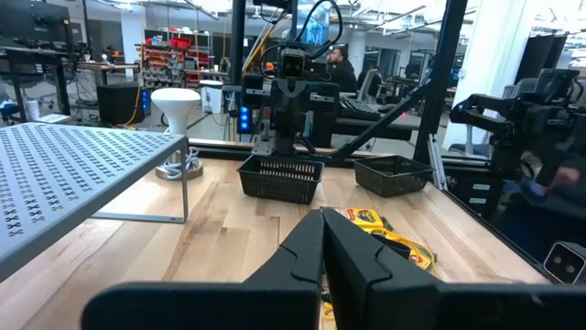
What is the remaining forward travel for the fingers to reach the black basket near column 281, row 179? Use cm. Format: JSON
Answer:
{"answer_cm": 40.4}
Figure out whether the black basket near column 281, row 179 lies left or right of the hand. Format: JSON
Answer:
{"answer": "left"}
